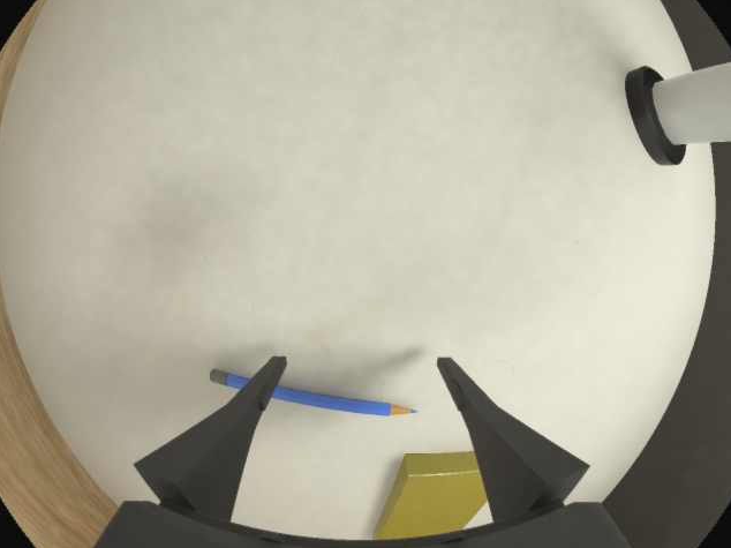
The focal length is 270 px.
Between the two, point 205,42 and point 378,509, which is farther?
point 378,509

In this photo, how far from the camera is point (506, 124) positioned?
0.118 m

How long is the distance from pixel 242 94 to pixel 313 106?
4.4 cm

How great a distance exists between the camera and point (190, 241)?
0.133 m

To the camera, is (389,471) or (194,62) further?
(389,471)

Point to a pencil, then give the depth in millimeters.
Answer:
[315, 397], 148 millimeters

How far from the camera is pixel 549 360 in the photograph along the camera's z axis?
0.151m

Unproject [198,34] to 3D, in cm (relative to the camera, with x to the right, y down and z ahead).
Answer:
(-11.2, -16.0, 10.1)

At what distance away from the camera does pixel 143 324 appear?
0.146 m

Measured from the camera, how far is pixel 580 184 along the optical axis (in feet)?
0.406

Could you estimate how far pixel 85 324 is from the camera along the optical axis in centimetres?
14.9

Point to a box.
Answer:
(431,496)

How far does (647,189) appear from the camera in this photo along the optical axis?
121 millimetres

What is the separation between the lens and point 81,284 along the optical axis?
140 millimetres

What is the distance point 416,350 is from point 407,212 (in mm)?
77

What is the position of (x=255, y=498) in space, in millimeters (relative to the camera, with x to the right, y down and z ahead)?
(-115, 233, 190)

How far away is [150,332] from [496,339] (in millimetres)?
237

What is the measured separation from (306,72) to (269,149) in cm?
4.8

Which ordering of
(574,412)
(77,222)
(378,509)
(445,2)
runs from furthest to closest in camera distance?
(378,509)
(574,412)
(77,222)
(445,2)
